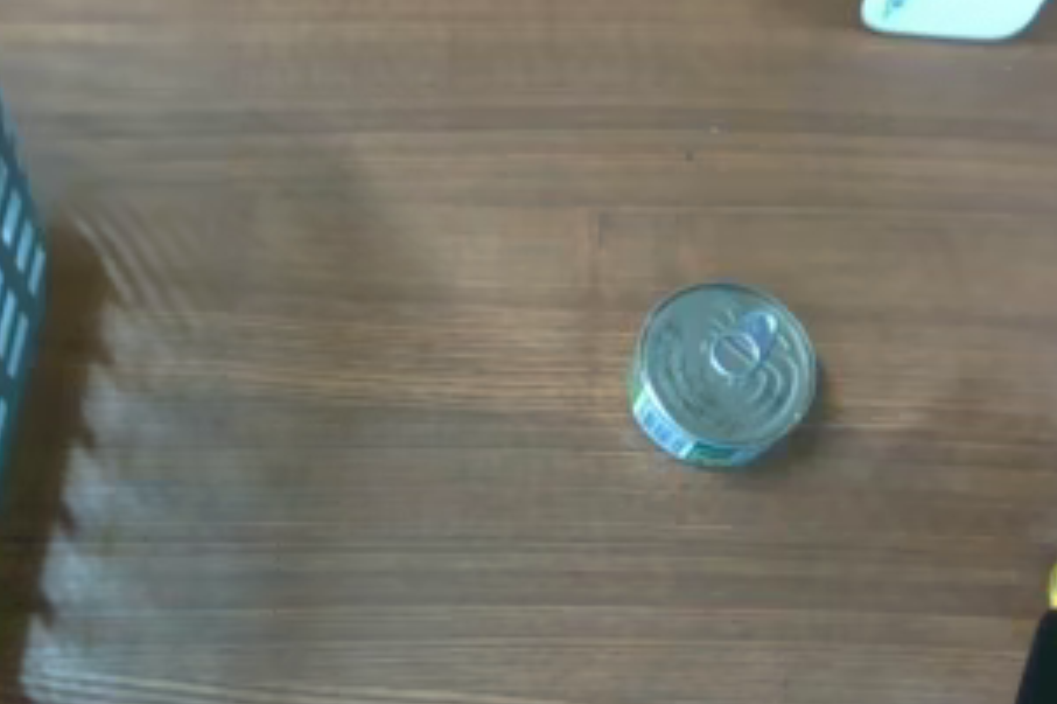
[INFO] the can at pixel (726,359) breadth: 8.0 cm
